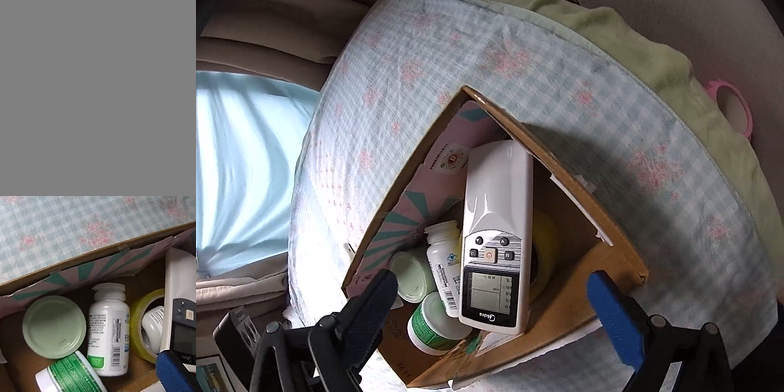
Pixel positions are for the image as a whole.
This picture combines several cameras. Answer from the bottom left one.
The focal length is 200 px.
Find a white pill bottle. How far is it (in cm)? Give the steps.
Position in the image: (109, 329)
Edge pixels: (108, 283), (108, 376)
Span in the image = 376 - 283 = 93 px
Real span ≈ 10.7 cm
Distance = focal length * real span / span in the image = 200 * 10.7 / 93 = 23.0 cm
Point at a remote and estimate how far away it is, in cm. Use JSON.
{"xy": [184, 316], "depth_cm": 19.5}
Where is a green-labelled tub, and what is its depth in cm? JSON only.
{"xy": [73, 390], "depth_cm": 17.6}
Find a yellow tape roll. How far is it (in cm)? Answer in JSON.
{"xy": [138, 318], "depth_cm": 22.5}
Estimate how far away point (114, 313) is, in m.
0.217
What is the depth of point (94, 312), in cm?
22.5
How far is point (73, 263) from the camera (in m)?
0.174
